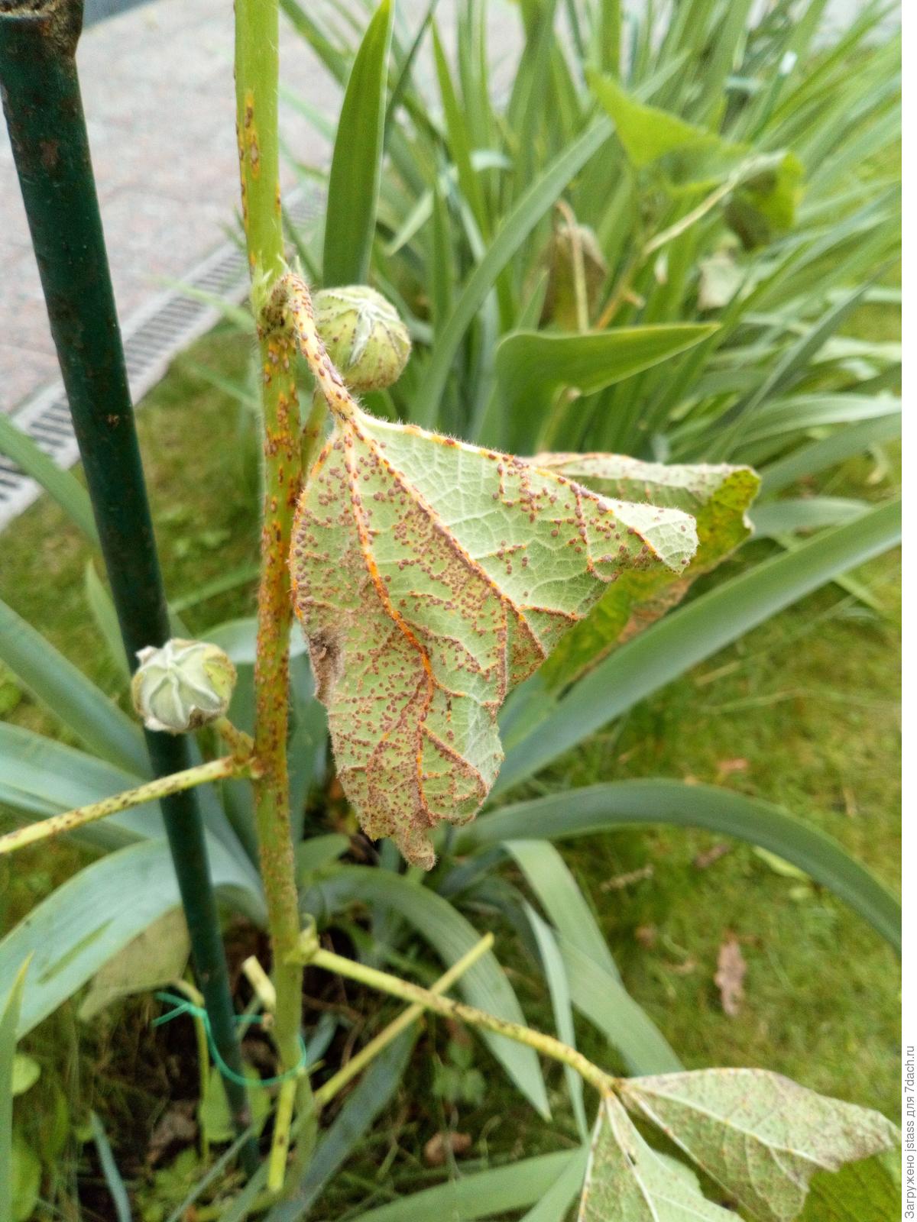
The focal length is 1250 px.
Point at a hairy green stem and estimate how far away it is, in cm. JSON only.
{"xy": [452, 1008], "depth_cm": 41.5}
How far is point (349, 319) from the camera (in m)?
0.317
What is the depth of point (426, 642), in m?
0.297
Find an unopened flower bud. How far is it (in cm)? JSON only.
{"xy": [183, 684], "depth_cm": 35.0}
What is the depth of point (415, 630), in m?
0.296
